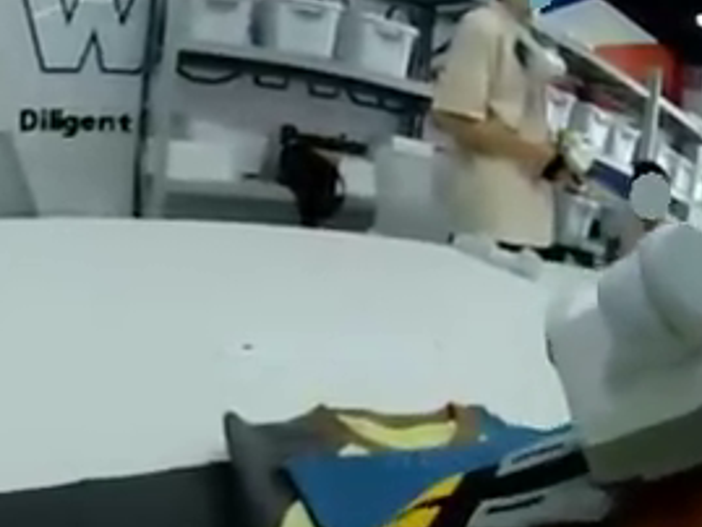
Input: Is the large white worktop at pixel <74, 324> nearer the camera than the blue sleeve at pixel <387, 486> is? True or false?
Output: False.
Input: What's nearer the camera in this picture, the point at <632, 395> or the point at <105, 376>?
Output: point at <632, 395>
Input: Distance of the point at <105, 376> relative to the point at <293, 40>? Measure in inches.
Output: 76.9
